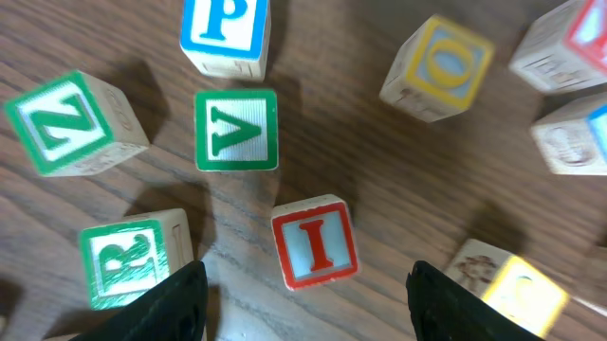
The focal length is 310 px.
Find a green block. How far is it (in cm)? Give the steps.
Pixel: (237, 114)
Endpoints: (196, 131), (277, 129)
Apparent span = √((277 − 196)² + (131 − 129)²) = 81 px
True span ≈ 3.0 cm
Depth = focal length × true span / apparent span = 310 × 3.0 / 81 = 11.5 cm
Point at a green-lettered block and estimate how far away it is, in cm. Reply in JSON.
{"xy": [72, 118], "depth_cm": 10.9}
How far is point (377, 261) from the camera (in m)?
0.149
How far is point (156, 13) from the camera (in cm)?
14.0
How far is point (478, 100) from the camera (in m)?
0.153
